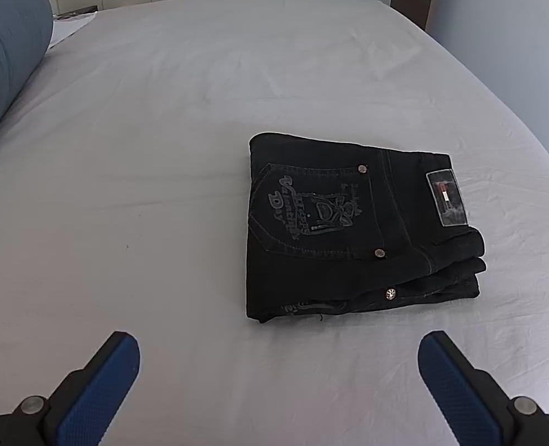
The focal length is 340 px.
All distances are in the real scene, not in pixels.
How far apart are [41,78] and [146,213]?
77.3 cm

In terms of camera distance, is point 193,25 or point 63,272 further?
point 193,25

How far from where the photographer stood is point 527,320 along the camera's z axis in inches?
12.27

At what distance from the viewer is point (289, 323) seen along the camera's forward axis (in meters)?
0.326

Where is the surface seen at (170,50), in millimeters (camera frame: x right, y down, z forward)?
(-283, -472, 820)

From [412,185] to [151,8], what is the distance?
56.35 inches

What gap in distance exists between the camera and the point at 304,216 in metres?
0.379

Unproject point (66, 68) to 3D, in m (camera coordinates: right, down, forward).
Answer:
(-0.622, -0.468, 0.811)

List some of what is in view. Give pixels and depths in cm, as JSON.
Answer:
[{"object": "folded black pants", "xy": [360, 227], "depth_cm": 37.1}]

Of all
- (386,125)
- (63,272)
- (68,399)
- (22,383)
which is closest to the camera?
(68,399)

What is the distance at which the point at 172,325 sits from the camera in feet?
1.058

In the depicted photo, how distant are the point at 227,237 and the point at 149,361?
6.66 inches

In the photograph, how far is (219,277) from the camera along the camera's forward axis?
36.2cm

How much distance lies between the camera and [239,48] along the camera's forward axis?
2.613 ft

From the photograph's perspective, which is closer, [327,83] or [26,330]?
[26,330]

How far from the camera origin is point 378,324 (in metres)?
0.323

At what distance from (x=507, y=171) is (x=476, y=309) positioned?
30.2 centimetres

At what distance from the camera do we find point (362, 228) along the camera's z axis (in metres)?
0.370
